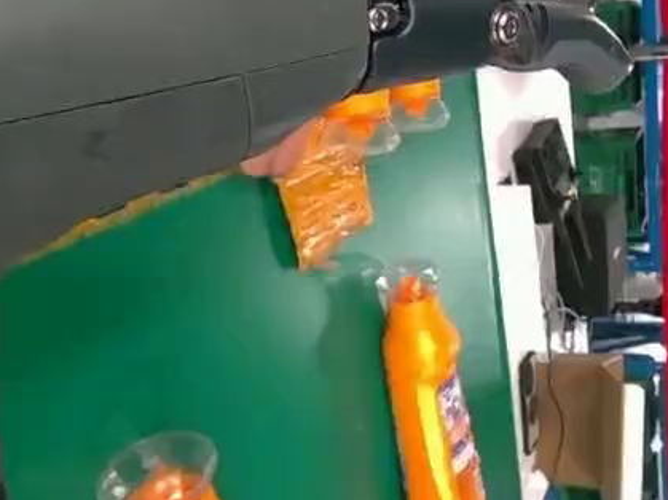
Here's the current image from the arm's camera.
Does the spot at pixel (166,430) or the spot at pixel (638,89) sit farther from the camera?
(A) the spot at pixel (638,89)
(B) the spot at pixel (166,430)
(A) the spot at pixel (638,89)

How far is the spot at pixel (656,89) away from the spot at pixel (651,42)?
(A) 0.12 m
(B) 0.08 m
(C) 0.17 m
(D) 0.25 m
(D) 0.25 m

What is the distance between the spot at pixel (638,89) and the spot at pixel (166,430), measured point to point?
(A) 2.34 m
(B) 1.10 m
(A) 2.34 m

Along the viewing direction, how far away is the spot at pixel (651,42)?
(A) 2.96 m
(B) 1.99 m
(B) 1.99 m

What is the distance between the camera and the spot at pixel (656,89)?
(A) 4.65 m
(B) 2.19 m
(B) 2.19 m

